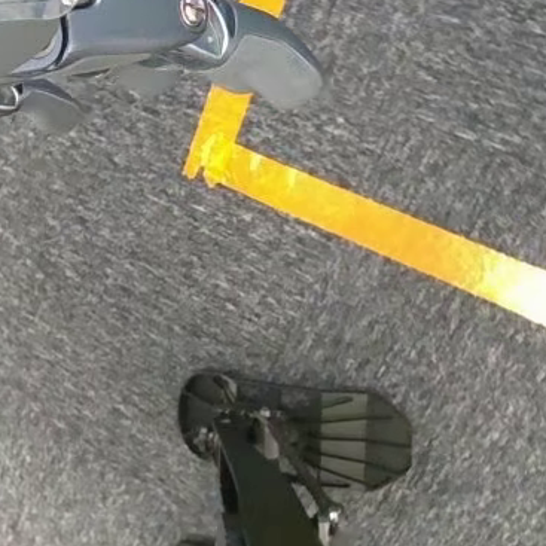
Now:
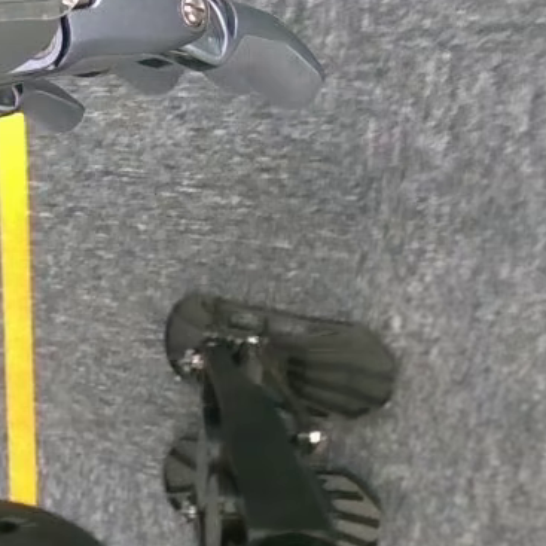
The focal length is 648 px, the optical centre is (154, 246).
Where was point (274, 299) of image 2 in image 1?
[285, 371]
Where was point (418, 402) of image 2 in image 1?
[438, 471]
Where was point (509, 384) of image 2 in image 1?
[531, 448]
